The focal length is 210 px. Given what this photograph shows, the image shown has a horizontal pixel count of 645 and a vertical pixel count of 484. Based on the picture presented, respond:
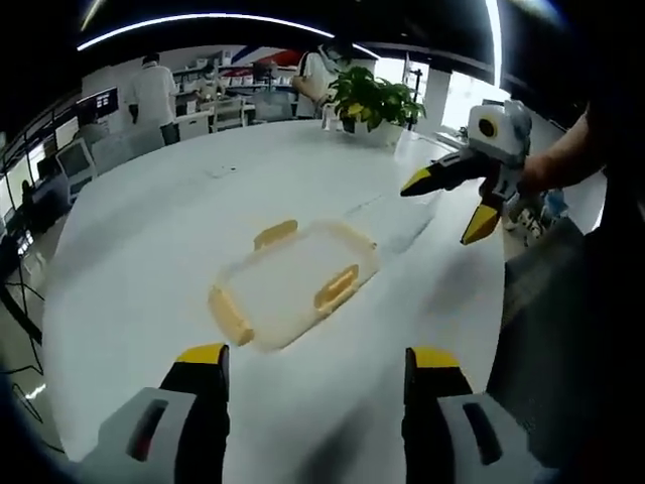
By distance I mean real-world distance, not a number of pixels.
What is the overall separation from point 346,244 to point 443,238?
0.616 feet

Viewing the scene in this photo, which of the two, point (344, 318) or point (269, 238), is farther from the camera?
point (269, 238)

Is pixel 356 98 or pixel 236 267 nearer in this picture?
pixel 236 267

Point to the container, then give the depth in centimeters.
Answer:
(294, 281), 22.7 centimeters

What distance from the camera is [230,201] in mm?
346

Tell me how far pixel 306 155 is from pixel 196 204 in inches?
13.95

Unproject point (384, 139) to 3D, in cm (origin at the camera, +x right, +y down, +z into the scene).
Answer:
(25.0, -42.3, 72.4)

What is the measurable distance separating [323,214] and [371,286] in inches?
6.00

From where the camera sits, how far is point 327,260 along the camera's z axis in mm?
254

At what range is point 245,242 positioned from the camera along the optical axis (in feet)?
0.886

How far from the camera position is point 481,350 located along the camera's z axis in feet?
0.560

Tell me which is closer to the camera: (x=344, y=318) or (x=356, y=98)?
(x=344, y=318)

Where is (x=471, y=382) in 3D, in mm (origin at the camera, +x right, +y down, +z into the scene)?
(154, 136, 143)

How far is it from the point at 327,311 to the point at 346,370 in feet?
0.196

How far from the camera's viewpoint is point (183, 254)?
0.240 m

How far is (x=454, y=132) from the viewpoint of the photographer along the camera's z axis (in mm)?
3761

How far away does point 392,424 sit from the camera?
4.81 inches

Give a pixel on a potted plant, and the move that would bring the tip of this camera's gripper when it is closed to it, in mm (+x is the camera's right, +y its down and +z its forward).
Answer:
[375, 99], offset (206, -599, 500)

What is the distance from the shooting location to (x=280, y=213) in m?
0.328

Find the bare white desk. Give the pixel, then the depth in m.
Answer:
[150, 252], 0.234 m
